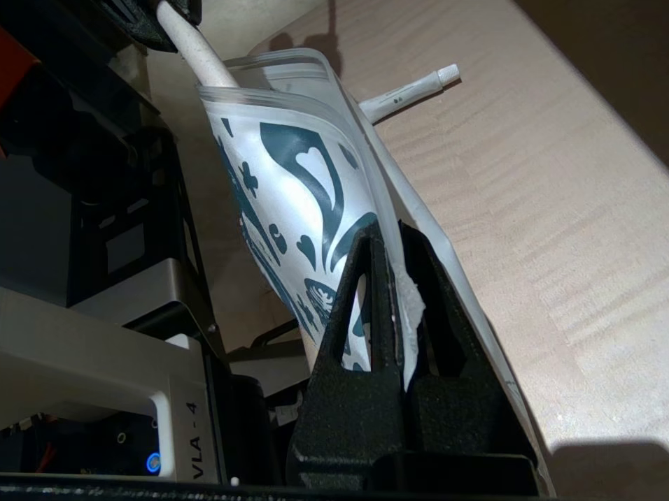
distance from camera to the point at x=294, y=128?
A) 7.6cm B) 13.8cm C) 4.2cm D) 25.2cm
B
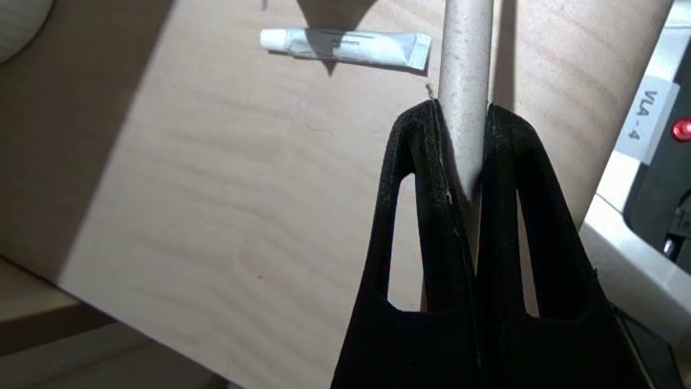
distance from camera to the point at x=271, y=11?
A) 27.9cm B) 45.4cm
A
